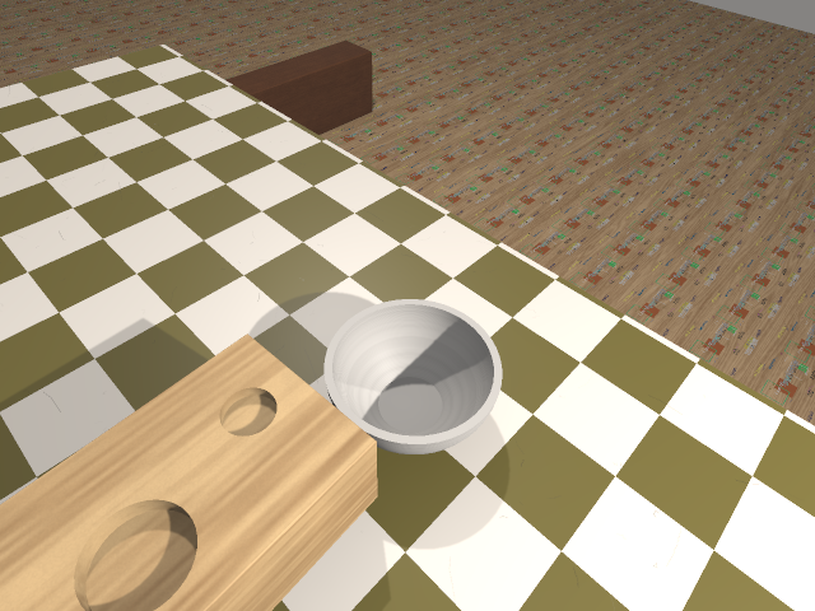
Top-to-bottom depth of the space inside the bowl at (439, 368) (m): 0.034
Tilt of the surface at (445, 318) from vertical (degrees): 9
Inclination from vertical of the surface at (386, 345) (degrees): 37
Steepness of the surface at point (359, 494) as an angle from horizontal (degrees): 90
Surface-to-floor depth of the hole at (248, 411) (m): 0.006
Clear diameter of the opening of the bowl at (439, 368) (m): 0.074
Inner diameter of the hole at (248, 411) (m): 0.022
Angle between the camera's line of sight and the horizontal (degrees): 47
